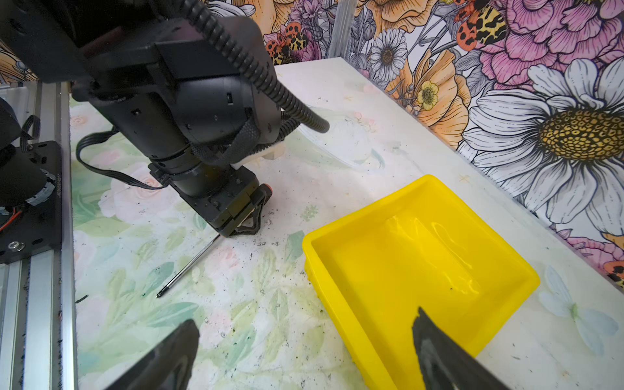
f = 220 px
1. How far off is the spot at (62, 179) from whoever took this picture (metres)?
0.336 metres
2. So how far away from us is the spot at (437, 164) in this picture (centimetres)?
47.6 centimetres
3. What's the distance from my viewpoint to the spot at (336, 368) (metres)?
0.249 metres
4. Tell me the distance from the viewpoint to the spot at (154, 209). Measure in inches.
12.9 inches
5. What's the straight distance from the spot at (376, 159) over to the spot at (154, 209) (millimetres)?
409 millimetres
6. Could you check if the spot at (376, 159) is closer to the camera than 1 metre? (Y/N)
Y
